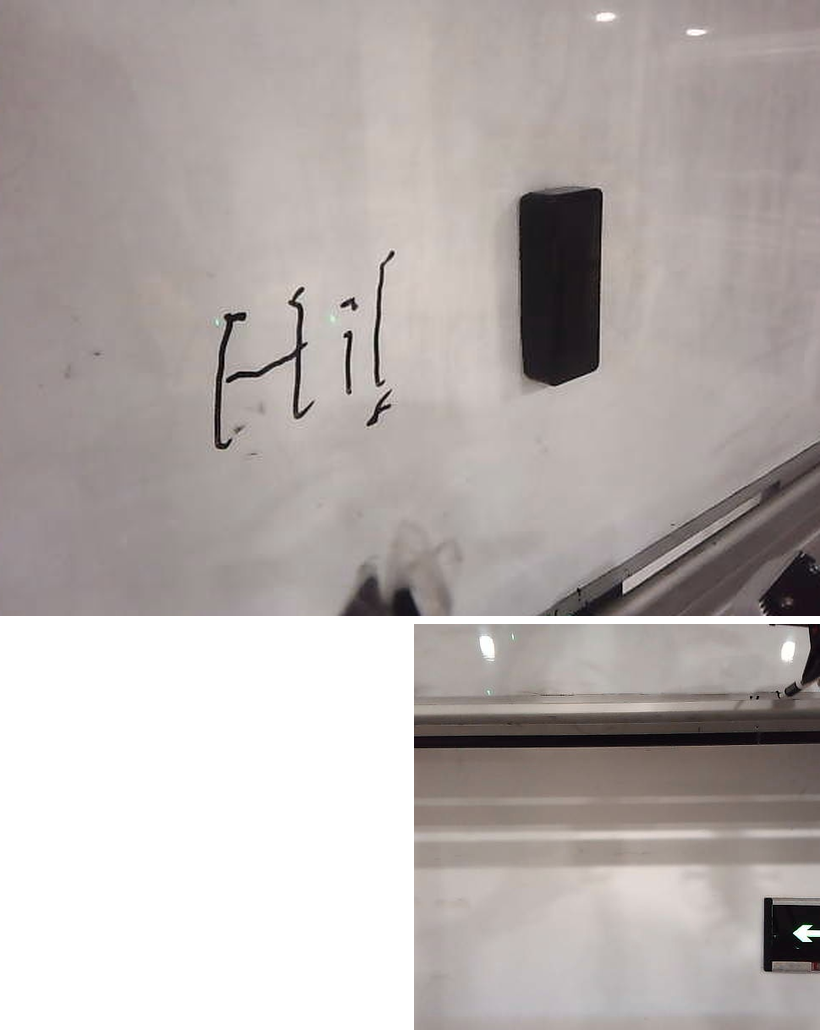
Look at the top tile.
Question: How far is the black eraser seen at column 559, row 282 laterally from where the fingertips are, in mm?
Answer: My estimate is 79 millimeters to the right.

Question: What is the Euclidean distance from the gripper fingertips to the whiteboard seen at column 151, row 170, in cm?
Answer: I estimate 23 centimeters.

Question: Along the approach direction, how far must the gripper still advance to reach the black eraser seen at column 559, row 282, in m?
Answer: The black eraser seen at column 559, row 282 is 0.31 meters ahead.

